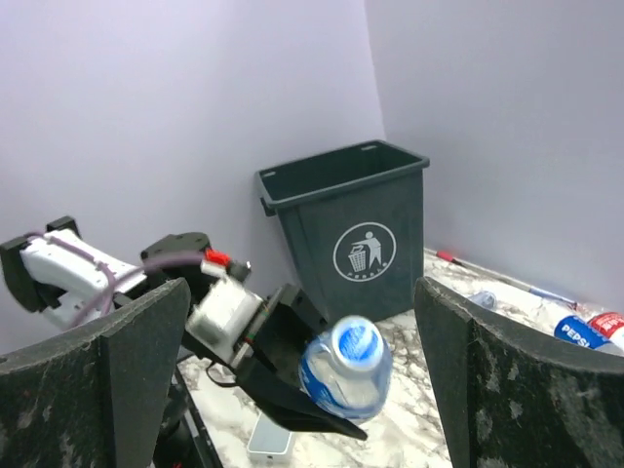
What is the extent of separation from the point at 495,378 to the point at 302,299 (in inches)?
10.17

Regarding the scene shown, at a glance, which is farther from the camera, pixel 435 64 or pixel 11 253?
pixel 435 64

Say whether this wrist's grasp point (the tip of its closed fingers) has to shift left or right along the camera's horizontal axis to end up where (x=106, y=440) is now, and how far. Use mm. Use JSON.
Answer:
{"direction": "left", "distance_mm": 44}

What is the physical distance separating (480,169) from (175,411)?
0.78 meters

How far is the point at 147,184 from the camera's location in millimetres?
783

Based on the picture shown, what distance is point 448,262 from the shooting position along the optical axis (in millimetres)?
1017

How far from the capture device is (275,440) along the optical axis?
0.61 m

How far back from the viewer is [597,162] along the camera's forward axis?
651mm

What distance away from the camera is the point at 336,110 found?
0.98 meters

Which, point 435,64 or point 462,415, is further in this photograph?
point 435,64

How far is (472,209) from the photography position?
3.041 ft

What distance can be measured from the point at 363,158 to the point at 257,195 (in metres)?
0.27

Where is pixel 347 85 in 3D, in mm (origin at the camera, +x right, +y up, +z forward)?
(83, 388, 975)

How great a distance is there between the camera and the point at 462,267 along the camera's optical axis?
0.98 meters

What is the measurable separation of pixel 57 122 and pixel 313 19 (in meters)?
0.59

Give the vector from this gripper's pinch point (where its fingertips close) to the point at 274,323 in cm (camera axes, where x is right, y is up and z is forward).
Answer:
(-2.8, -5.3, 17.1)

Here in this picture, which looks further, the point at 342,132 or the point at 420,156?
the point at 342,132

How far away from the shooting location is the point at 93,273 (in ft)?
1.46

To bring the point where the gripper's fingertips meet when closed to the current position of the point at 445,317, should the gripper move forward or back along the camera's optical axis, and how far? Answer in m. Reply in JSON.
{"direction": "back", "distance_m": 0.037}

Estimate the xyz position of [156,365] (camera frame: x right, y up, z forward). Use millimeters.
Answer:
(-49, -40, 118)

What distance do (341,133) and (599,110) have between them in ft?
1.82

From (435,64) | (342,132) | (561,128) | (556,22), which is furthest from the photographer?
(342,132)

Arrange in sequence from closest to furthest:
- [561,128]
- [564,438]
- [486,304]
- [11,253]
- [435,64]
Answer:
[564,438]
[11,253]
[561,128]
[486,304]
[435,64]

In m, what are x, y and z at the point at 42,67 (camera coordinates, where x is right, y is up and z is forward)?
(-0.469, 0.291, 0.649)

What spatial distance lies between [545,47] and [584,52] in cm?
6.5

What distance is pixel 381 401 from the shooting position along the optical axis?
26.8 cm

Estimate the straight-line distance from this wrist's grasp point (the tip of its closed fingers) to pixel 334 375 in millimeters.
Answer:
127
